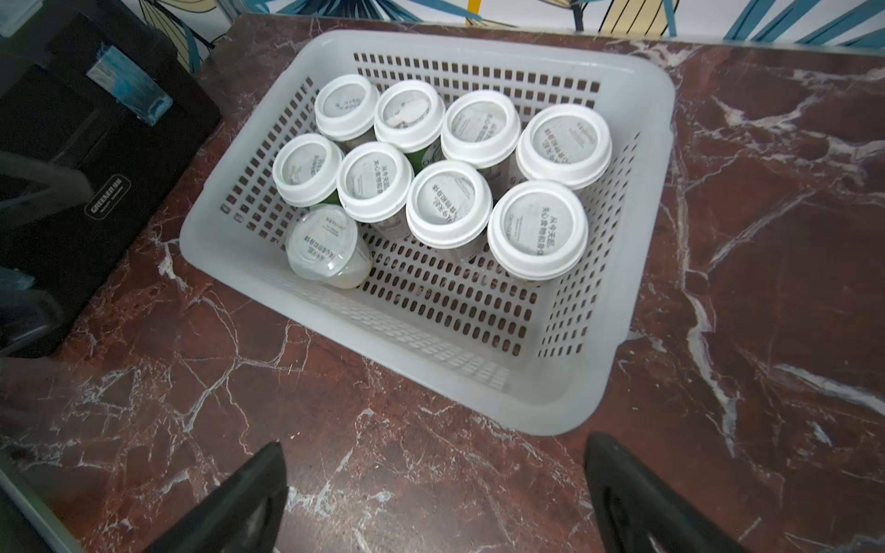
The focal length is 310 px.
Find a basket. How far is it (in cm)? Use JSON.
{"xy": [511, 346], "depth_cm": 27.8}
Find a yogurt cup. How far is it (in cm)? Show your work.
Location: (450, 194)
Endpoints: (438, 250), (459, 161)
Apparent size = √((459 - 438)² + (250 - 161)²) = 91 px
Real size ≈ 7.2 cm
Depth = focal length × real size / apparent size = 310 × 7.2 / 91 = 24.5 cm
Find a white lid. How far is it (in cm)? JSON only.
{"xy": [539, 229], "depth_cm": 23.6}
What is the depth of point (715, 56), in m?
0.345
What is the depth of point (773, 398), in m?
0.232
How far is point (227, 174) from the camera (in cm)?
29.2
